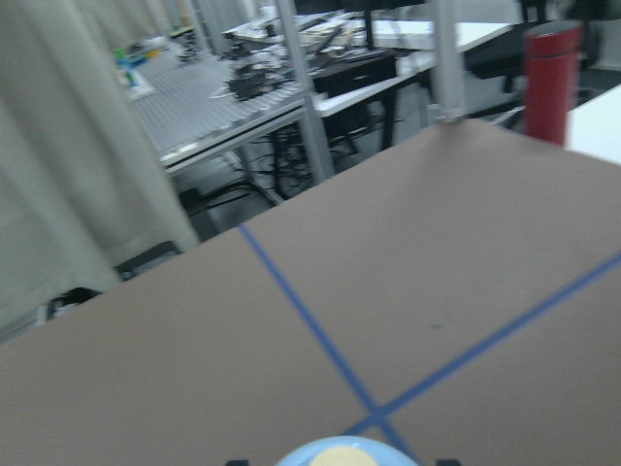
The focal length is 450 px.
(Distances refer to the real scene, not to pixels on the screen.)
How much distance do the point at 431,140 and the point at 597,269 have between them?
0.352 m

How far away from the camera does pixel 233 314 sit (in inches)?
20.36

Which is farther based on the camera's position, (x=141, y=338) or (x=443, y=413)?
(x=141, y=338)

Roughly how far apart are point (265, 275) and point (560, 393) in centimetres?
33.2

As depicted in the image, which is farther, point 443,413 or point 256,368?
point 256,368

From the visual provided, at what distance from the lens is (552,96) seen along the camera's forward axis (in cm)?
56.9

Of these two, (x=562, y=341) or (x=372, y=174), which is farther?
(x=372, y=174)

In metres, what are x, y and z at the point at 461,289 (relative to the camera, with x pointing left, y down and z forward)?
(-0.151, 0.055, 0.450)

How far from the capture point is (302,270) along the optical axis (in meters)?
0.545

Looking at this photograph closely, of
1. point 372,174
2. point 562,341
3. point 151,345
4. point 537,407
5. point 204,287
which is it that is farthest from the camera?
point 372,174

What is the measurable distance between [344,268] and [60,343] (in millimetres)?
374

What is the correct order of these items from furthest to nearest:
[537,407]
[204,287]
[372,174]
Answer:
1. [372,174]
2. [204,287]
3. [537,407]

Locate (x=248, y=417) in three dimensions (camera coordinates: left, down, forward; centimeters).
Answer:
(5.5, 16.3, 40.2)

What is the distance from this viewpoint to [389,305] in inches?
18.09

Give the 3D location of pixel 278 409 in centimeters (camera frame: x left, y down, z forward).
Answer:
(2.8, 15.5, 40.1)

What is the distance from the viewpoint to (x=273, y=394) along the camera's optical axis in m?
0.414

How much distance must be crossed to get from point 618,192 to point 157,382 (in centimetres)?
53.9

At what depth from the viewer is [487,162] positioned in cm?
61.1

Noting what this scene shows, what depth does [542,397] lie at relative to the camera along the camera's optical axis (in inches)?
13.46

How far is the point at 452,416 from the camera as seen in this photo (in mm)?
350

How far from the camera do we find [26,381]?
0.525 meters

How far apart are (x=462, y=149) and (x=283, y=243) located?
29.7cm

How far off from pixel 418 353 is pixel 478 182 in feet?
0.917
